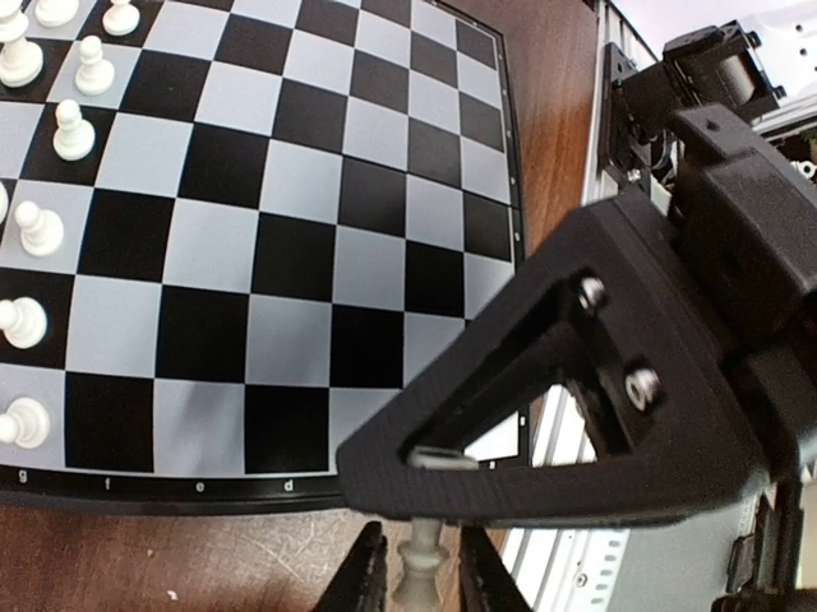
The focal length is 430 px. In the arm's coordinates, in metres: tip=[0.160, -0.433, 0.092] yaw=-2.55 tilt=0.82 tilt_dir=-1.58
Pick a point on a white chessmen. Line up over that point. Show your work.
White chessmen: pixel (95, 75)
Spot straight below the gripper: (424, 540)
Error right in the picture ≈ -0.112 m
Error up in the picture ≈ 0.142 m
Picture right, in the arm's axes = (cos(yaw), sin(yaw)) = (cos(-2.55), sin(-2.55)) = (-0.830, -0.558)
Picture up, in the arm's axes = (-sin(yaw), cos(yaw)) = (0.558, -0.830)
Move = error right × picture right + error up × picture up = -0.112 × (-0.830, -0.558) + 0.142 × (0.558, -0.830) = (0.172, -0.055) m
New position = tip + move = (0.160, -0.433) + (0.172, -0.055) = (0.332, -0.488) m
Length of the move = √(0.172² + (-0.055)²) = 0.181 m
Lined up before the move (within 0.02 m)? 0.181 ≥ 0.02, so no
